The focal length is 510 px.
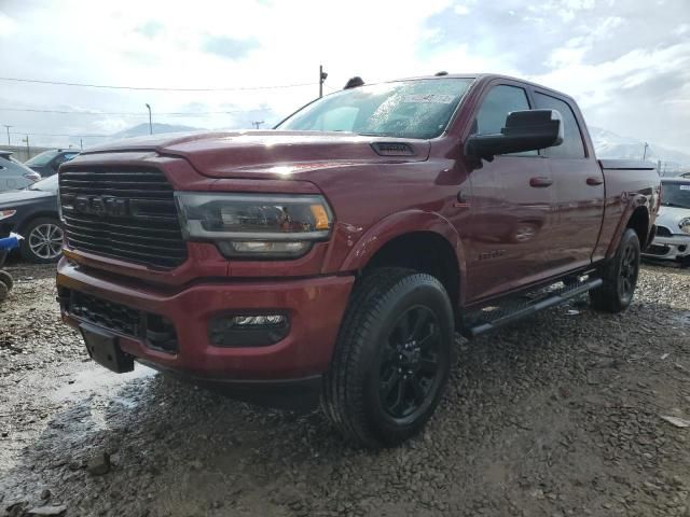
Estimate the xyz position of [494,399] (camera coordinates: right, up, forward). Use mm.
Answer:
(912, -859, 3098)

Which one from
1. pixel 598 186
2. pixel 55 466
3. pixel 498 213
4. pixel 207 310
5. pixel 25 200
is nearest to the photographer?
pixel 207 310

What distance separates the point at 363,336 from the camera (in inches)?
86.5

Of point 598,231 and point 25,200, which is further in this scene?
point 25,200

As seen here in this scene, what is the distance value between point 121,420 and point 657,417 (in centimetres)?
302

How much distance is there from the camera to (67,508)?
6.79ft

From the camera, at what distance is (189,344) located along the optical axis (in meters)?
1.97

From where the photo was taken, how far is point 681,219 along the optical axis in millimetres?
8133

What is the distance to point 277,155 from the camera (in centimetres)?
214

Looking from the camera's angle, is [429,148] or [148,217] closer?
[148,217]

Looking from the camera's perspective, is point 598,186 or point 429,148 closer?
point 429,148

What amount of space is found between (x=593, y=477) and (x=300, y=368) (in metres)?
1.47

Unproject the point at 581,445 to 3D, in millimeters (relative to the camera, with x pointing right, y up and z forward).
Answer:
(1208, -955, 2590)

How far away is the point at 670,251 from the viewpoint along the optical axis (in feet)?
26.3

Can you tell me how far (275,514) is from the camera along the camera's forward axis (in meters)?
2.05

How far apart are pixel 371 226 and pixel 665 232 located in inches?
307

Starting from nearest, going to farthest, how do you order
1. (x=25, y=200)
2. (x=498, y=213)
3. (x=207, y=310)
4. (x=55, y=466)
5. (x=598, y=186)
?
(x=207, y=310) < (x=55, y=466) < (x=498, y=213) < (x=598, y=186) < (x=25, y=200)

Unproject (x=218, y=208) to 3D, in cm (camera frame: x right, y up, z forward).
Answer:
(-48, 19, 192)

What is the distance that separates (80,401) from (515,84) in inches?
138

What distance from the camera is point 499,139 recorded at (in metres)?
2.68

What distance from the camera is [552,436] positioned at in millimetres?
2672

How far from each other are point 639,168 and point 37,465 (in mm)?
5395

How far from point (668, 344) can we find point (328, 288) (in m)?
3.50
